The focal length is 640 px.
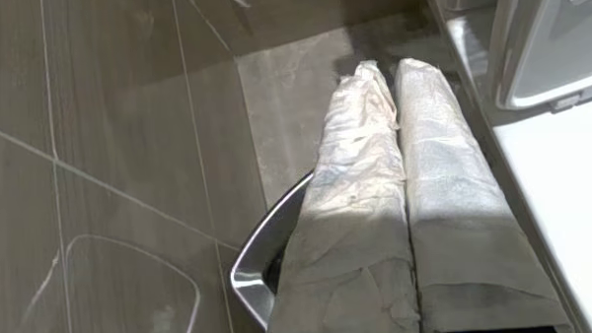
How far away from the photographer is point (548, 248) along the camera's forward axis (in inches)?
18.64

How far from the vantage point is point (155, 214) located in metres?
0.527

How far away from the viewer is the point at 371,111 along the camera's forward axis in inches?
4.09

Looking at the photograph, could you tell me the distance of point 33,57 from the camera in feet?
1.275

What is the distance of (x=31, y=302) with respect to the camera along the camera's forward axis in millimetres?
327

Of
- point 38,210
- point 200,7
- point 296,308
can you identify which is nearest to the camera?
point 296,308

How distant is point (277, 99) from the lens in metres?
0.997

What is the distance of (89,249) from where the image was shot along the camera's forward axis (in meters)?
0.400

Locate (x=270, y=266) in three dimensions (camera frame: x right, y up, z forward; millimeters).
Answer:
(-24, -98, 647)

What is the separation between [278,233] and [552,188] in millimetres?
275

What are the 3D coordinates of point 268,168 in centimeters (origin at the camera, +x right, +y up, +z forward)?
(-3.9, -0.2, 97.4)

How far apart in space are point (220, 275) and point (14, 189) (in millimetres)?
336

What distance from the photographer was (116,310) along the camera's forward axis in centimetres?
41.4

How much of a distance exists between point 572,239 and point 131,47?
1.312ft

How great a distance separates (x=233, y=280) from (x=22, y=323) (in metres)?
0.319

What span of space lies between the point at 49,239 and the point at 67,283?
0.026m

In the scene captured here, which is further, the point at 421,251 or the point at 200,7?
the point at 200,7

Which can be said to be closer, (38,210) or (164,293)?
(38,210)

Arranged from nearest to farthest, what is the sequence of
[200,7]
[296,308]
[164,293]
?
[296,308] < [164,293] < [200,7]

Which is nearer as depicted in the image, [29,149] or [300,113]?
[29,149]

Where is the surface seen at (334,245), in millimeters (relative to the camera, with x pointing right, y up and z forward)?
(5, -10, 85)

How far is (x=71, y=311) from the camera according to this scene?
0.362 metres

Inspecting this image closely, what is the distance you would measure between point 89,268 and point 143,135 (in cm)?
17.2
